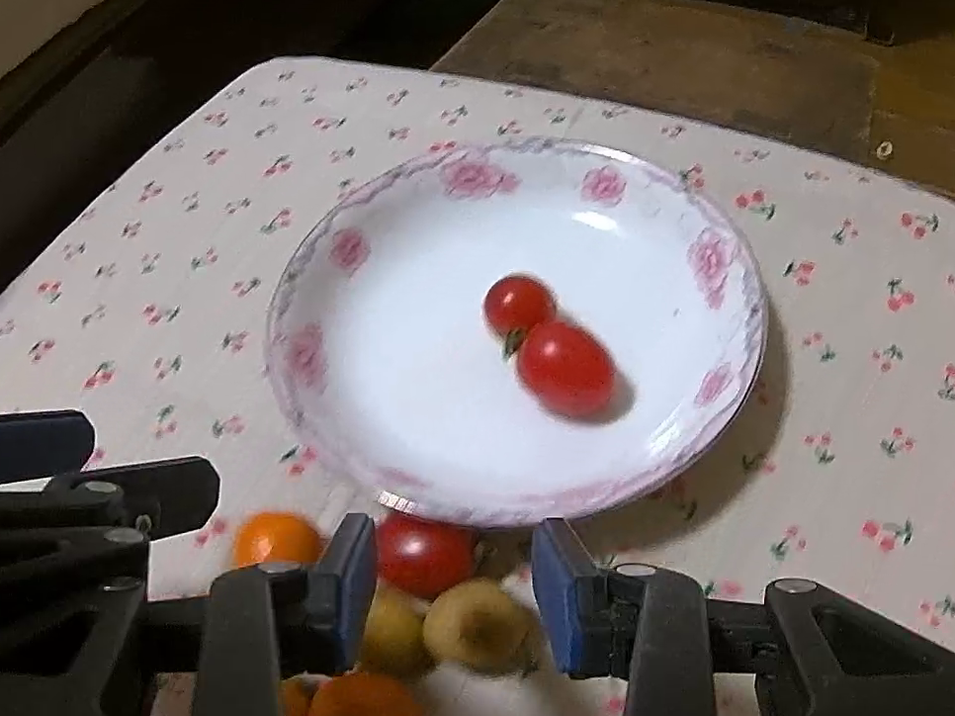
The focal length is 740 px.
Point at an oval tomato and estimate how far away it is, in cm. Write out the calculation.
Position in the image: (562, 360)
Edge pixels: (529, 332), (605, 407)
Size in the image = sqrt((605 - 529)^2 + (407 - 332)^2) = 107 px
Real size: about 3.7 cm
Distance from the camera = focal length * real size / size in the image = 740 * 3.7 / 107 = 25.6 cm
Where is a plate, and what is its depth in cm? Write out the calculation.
Position in the image: (391, 378)
Edge pixels: (266, 361), (766, 305)
Size in the image = sqrt((766 - 266)^2 + (361 - 305)^2) = 503 px
Real size: about 18.2 cm
Distance from the camera = focal length * real size / size in the image = 740 * 18.2 / 503 = 26.8 cm
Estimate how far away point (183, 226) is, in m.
0.372
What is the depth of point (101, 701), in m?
0.060
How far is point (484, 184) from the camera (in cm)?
32.8
